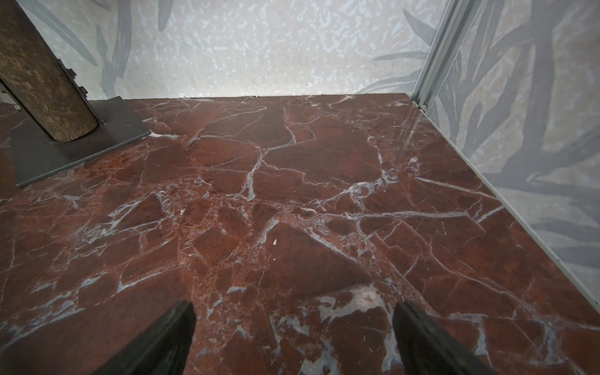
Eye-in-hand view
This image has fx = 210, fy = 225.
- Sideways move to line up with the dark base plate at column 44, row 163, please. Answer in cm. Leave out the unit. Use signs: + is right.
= -30.8
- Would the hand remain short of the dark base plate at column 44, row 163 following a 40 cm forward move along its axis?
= No
